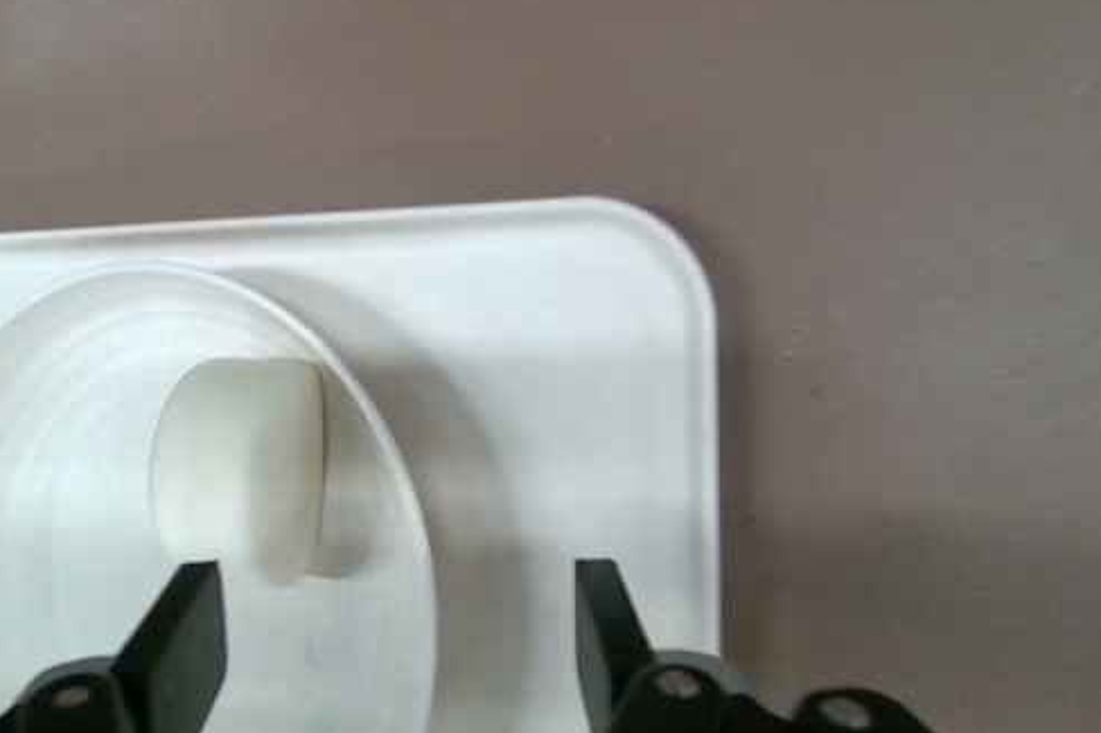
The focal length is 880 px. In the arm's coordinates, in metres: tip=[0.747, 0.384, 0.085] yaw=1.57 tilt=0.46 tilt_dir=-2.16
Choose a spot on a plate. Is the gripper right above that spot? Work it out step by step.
Plate: pixel (30, 562)
Where the gripper would land: (529, 528)
Error right in the picture: about -0.178 m
Error up in the picture: about -0.018 m
Picture right, in the arm's axes = (cos(yaw), sin(yaw)) = (cos(1.57), sin(1.57)) = (0.001, 1.000)
Picture up, in the arm's axes = (-sin(yaw), cos(yaw)) = (-1.000, 0.001)
Move = error right * picture right + error up * picture up = -0.178 * (0.001, 1.000) + (-0.018) * (-1.000, 0.001) = (0.018, -0.178) m
Goal = tip + move = (0.747, 0.384) + (0.018, -0.178) = (0.765, 0.206) m
Distance to move = sqrt(0.018^2 + (-0.178)^2) = 0.179 m
Lined up (within 0.02 m)? 0.179 >= 0.02, so no
